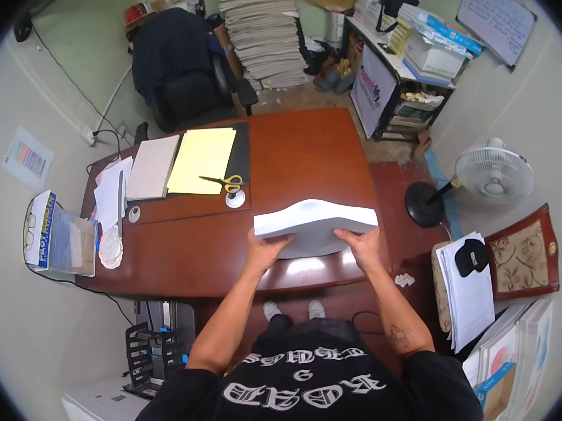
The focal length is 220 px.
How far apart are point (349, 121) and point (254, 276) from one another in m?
0.672

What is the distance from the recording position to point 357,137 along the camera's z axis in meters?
0.737

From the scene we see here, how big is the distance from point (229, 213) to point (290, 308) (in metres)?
0.866

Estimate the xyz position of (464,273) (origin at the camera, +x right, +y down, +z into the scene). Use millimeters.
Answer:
(951, 323, 777)

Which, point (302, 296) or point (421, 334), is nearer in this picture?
point (421, 334)

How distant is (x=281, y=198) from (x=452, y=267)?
906mm

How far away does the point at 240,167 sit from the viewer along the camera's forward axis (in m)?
0.738

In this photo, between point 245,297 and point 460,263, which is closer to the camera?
point 245,297

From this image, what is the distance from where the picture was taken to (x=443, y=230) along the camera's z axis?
50.68 inches

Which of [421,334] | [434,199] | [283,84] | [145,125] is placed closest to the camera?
[421,334]

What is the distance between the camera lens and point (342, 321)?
50.1cm

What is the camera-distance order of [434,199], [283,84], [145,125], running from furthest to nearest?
1. [283,84]
2. [434,199]
3. [145,125]

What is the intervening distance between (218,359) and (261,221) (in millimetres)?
273

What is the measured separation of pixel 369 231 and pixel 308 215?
0.142 metres

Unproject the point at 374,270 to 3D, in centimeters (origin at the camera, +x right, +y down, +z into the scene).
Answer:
(18.5, 11.8, 38.7)

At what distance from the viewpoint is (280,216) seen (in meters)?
0.363

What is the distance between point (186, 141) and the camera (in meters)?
0.798

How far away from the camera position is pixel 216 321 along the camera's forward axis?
0.356 metres

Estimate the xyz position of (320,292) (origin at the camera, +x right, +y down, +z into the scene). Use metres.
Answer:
(0.282, 0.584, 1.442)

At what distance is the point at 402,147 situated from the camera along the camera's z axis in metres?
1.530

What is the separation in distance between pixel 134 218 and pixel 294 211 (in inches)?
27.13

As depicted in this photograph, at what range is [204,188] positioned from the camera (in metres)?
0.710
